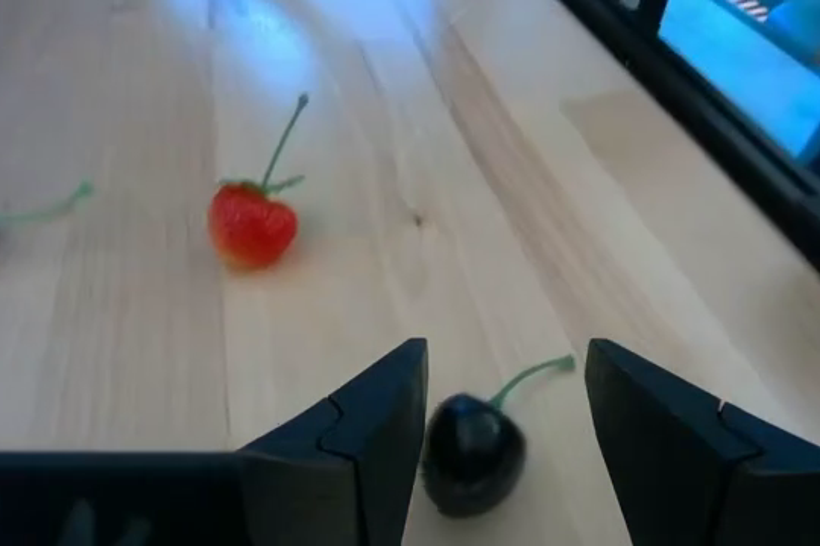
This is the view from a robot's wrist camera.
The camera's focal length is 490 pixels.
Which side of the strawberry at (254, 222), right or left from the camera's view, is farther from the dark cherry at (473, 460) for a hand to reach in? Answer: left
With only the camera's flash as light, would the dark cherry at (473, 460) receive more flash light than the strawberry at (254, 222)? Answer: yes
If a loop walks image rows from top to bottom, which of the strawberry at (254, 222) or the dark cherry at (473, 460) does it hit first? Answer: the strawberry
If the camera were pointing due south, would the strawberry at (254, 222) be east or west of the dark cherry at (473, 460)? Answer: east
